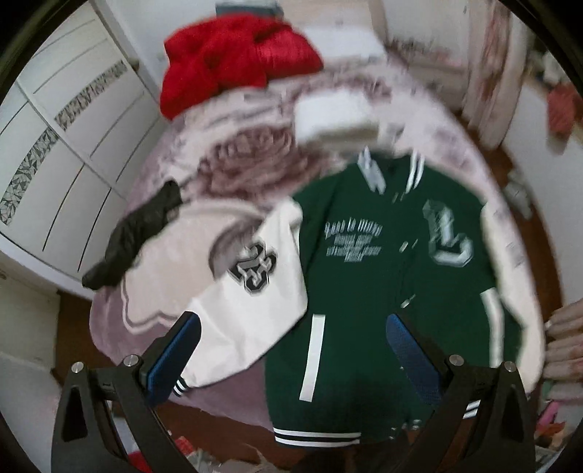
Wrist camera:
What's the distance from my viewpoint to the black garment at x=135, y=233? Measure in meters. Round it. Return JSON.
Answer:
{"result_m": 0.59}
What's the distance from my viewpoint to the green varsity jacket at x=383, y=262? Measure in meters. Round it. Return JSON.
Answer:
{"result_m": 0.40}
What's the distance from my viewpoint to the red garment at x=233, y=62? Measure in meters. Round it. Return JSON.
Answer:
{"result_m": 0.80}
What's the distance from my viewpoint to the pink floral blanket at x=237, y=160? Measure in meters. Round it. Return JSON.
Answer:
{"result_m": 0.67}
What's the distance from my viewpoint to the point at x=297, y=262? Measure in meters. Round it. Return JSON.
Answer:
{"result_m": 0.44}
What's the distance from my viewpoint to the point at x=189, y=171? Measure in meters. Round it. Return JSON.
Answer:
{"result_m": 0.71}
